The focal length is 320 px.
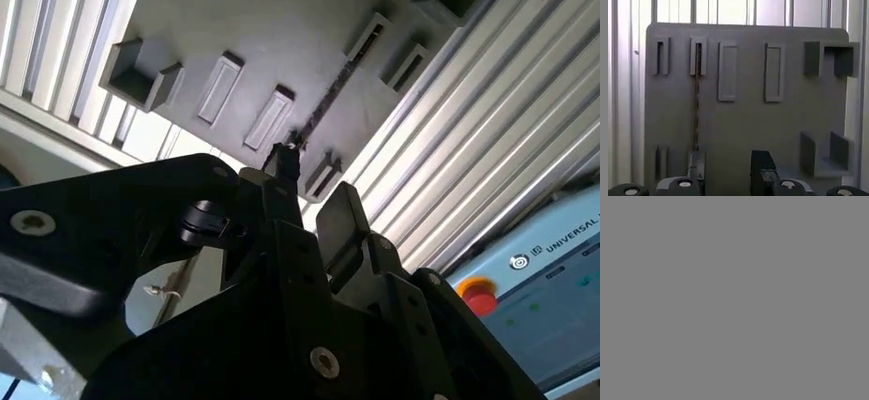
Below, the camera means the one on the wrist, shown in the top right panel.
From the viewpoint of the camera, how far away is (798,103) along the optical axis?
33.7 centimetres

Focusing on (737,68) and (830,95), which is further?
(830,95)

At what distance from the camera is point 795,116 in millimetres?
339

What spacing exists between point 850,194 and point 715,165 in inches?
8.93

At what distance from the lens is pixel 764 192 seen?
5.06 inches

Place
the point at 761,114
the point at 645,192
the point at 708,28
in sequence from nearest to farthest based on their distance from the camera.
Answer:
the point at 645,192 → the point at 708,28 → the point at 761,114

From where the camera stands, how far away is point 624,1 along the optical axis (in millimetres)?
301

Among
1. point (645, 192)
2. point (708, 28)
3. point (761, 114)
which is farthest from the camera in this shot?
point (761, 114)

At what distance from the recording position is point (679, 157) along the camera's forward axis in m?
0.325

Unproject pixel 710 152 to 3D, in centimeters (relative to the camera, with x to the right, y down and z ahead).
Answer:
(-2.9, 5.5, 33.1)

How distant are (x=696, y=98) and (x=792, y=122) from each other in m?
0.102

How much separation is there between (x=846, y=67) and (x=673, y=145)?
18.4cm

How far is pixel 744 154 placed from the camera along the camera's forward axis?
337mm

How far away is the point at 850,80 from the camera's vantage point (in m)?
0.350

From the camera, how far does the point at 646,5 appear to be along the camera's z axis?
0.305 m

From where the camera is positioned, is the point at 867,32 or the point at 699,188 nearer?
the point at 699,188

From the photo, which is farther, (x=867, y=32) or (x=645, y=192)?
(x=867, y=32)

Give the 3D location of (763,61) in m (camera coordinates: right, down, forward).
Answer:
(0.025, -0.037, 0.323)

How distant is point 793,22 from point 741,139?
0.425 ft

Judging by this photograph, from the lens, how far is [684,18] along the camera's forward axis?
1.026 feet

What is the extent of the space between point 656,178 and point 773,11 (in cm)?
20.4

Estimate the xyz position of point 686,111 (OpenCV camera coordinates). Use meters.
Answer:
(-0.053, 0.013, 0.320)

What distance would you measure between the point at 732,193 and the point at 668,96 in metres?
0.121
